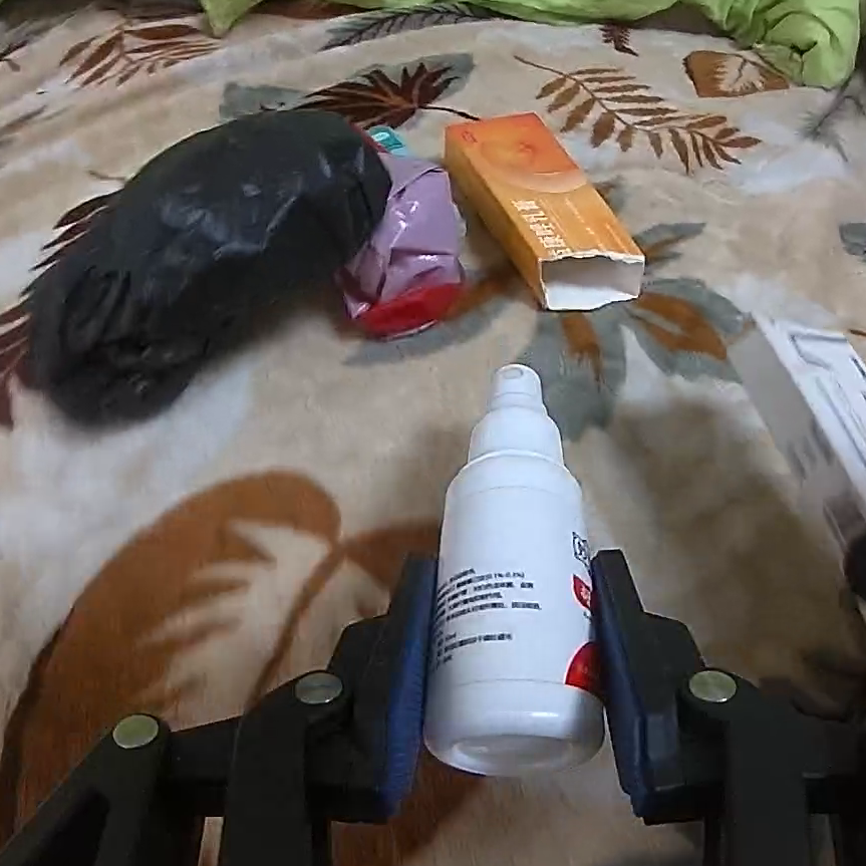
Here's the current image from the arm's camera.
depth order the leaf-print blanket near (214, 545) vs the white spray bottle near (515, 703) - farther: leaf-print blanket
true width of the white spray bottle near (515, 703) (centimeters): 2.7
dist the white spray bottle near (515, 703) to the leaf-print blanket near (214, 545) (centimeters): 10.1
